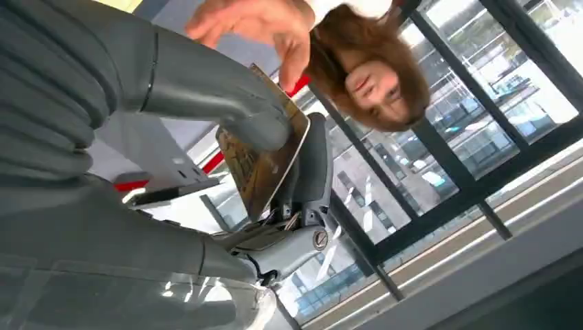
Report the depth value at the point at (141,193). Give it in meters.
1.26 m
How much is the distance from the point at (138,189) to the point at (180,179) (meters)?
0.19 m
need distance the point at (141,193) to the point at (131,192)
Give it in meters.
0.04 m
depth from camera for the point at (138,189)
Give it in meters.
1.26 m
Compute the depth of the point at (131,173) in camera coordinates. Give it in meters.
1.32 m
Let me know the depth of the point at (131,192). Give it in meters.
1.24 m
